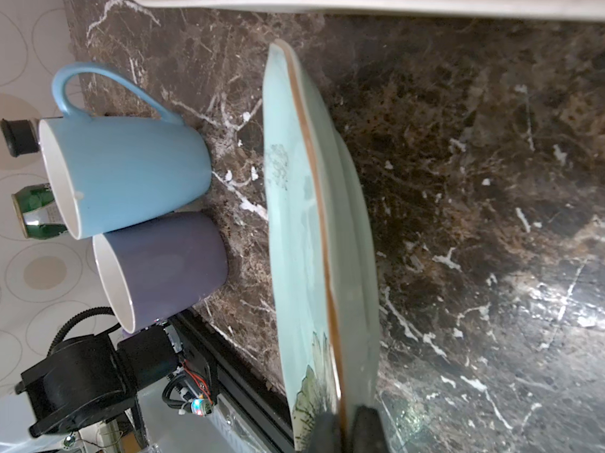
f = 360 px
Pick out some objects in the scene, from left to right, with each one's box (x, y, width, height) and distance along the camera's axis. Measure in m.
- green glass bottle: [12, 183, 55, 57], 0.436 m
- light blue mug: [39, 63, 172, 176], 0.253 m

